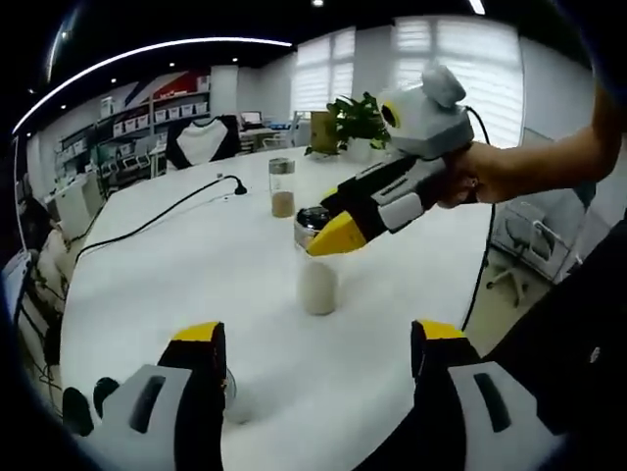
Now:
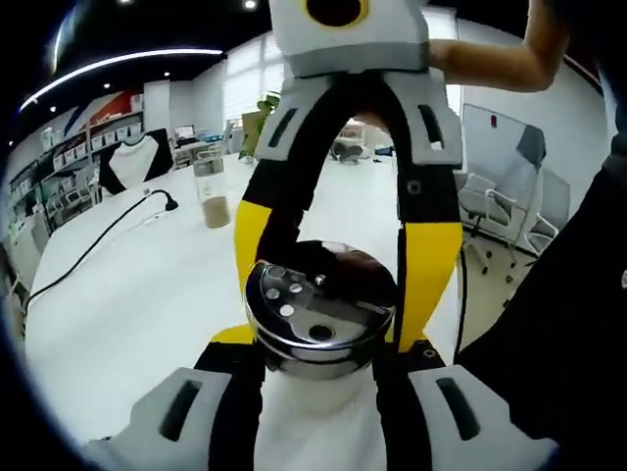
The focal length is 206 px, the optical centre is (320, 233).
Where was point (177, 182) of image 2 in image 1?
[245, 168]
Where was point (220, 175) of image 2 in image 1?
[292, 175]
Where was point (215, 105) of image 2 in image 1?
[282, 94]
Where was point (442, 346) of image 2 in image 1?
hidden
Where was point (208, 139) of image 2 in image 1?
[274, 127]
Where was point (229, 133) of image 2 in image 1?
[296, 124]
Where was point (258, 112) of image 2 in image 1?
[326, 112]
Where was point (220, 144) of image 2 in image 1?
[286, 133]
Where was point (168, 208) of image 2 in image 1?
[237, 192]
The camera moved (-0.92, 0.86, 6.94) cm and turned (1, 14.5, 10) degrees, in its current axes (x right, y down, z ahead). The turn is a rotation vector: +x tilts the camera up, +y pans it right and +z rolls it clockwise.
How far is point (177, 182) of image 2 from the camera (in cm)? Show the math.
In image 1: (245, 168)
Lens distortion: too large to triangulate
Depth by eye ≈ 64.7 cm
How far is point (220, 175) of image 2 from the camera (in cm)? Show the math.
In image 1: (292, 175)
Lens distortion: too large to triangulate
Depth by eye ≈ 31.8 cm
